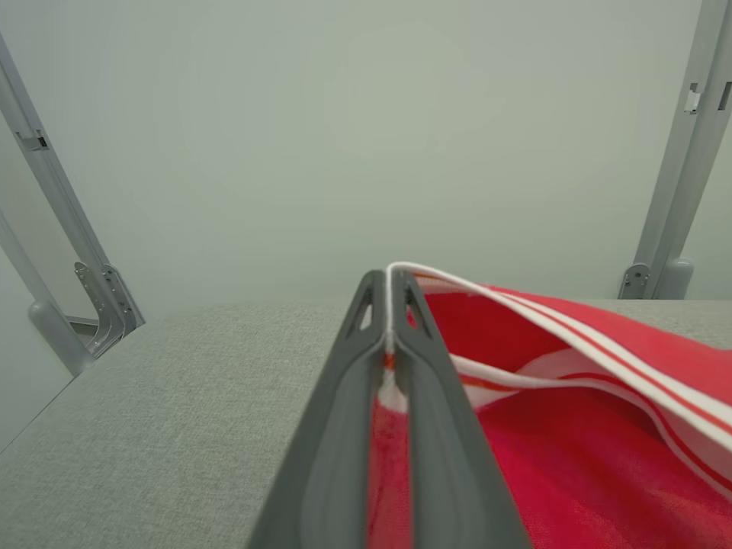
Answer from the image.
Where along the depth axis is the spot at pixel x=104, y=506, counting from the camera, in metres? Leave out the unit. 0.213
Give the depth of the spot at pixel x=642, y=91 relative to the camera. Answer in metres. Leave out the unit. 0.449
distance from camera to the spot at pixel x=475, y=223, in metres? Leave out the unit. 0.583
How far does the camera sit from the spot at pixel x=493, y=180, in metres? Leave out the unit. 0.542
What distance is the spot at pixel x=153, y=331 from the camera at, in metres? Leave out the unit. 0.370
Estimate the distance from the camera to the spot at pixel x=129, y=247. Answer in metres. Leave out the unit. 0.738
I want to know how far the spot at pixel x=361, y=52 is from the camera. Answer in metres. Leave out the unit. 0.481
